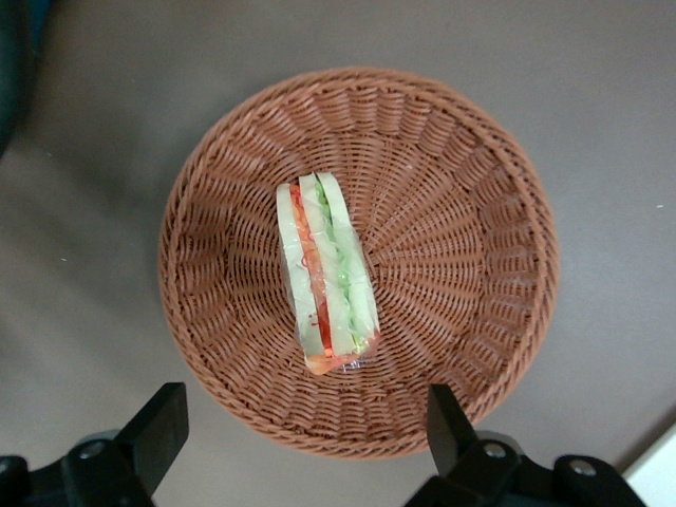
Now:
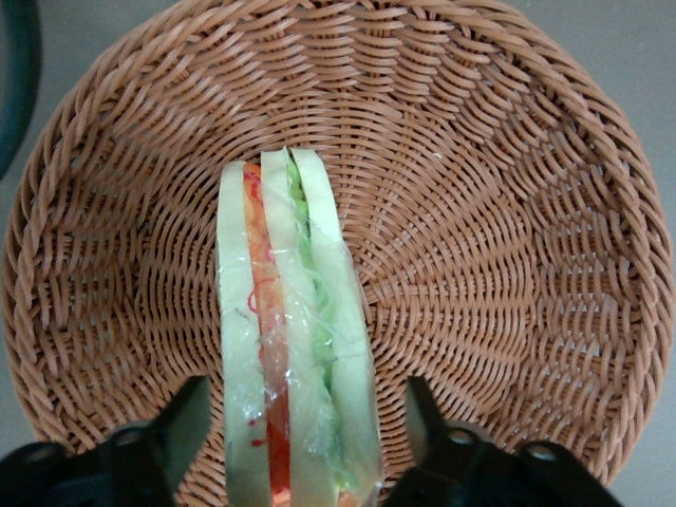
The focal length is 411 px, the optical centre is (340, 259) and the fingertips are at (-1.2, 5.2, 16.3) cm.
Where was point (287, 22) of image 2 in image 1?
[309, 101]
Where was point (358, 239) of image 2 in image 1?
[363, 224]
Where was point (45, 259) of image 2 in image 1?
[181, 252]
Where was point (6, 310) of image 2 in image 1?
[163, 282]
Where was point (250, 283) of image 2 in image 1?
[301, 252]
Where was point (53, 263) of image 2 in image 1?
[184, 254]
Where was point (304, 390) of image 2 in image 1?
[334, 299]
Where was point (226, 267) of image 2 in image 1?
[287, 245]
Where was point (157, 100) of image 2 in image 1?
[236, 153]
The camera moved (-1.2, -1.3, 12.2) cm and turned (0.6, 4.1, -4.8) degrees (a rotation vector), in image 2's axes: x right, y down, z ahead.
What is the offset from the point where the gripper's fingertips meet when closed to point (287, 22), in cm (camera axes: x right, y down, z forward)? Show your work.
Same point in image 1: (309, 101)
Lens distortion: small
With the camera's turn undone = (309, 101) rotated by (-0.6, -4.1, 4.8) degrees = (293, 102)
Disparity in y = 102 - 22 = 80 px
Pixels from centre = 102 - 259 = -157 px
Depth = (focal length · move down - pixels from centre · move ahead) / disparity = (411 · (-1.3) - (-157) · 12.2) / 80 = (-534.3 - (-1915.4)) / 80 = 1381.1 / 80 = 17.3 cm
Right of the camera = (x - centre x) · depth / focal length = (287 - 340) · 17.3 / 411 = -2.2 cm
Down from the camera = (y - centre y) · depth / focal length = (22 - 259) · 17.3 / 411 = -10.0 cm
From the fingertips = (right, down, depth) - fingertips = (-2.2, -10.0, 17.3) - (-1.2, 5.2, 16.3) = (-1.0, -15.2, 1.0) cm
Between the fingers? no
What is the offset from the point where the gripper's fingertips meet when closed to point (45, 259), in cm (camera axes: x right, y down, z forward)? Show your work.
Same point in image 1: (181, 252)
Lens distortion: small
With the camera's turn undone = (181, 252) rotated by (-0.6, -4.1, 4.8) degrees = (147, 241)
Disparity in x = 147 - 45 = 102 px
Pixels from centre = 147 - 340 = -193 px
Depth = (focal length · move right - pixels from centre · move ahead) / disparity = (411 · (-1.2) - (-193) · 12.2) / 102 = (-493.2 - (-2354.6)) / 102 = 1861.4 / 102 = 18.2 cm
Right of the camera = (x - centre x) · depth / focal length = (45 - 340) · 18.2 / 411 = -13.1 cm
Down from the camera = (y - centre y) · depth / focal length = (259 - 259) · 18.2 / 411 = 0.0 cm
From the fingertips = (right, down, depth) - fingertips = (-13.1, 0.0, 18.2) - (-1.2, 5.2, 16.3) = (-11.9, -5.2, 1.9) cm
Between the fingers? no
